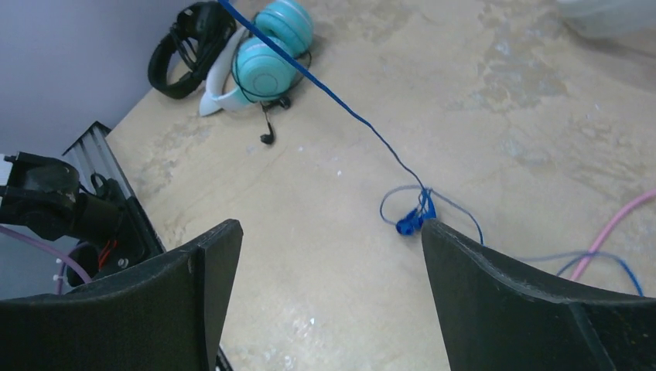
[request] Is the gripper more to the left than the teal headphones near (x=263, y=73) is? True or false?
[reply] False.
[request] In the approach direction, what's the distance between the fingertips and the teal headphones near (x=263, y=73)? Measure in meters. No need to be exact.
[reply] Approximately 0.32 meters.
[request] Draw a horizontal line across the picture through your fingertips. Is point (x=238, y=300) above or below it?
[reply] Below.
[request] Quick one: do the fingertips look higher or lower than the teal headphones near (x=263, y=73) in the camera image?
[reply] Lower.
